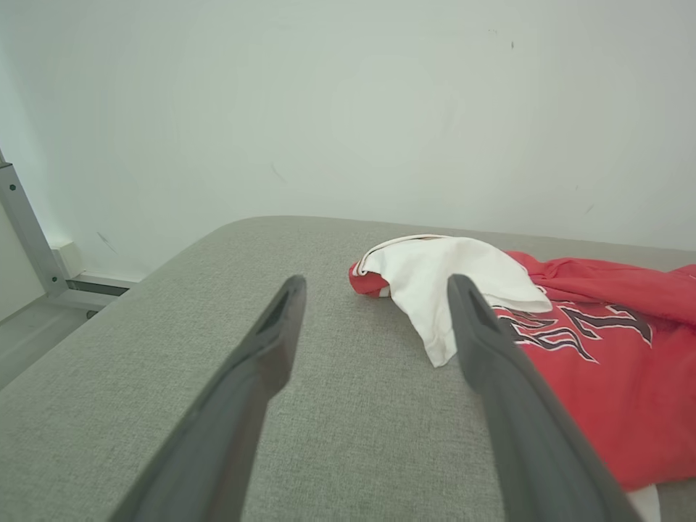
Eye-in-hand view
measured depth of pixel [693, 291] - 26 cm
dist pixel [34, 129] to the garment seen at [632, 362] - 111 cm
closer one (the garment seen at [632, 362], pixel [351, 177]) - The garment seen at [632, 362]
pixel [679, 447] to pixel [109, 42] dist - 96 cm
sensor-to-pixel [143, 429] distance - 23 cm
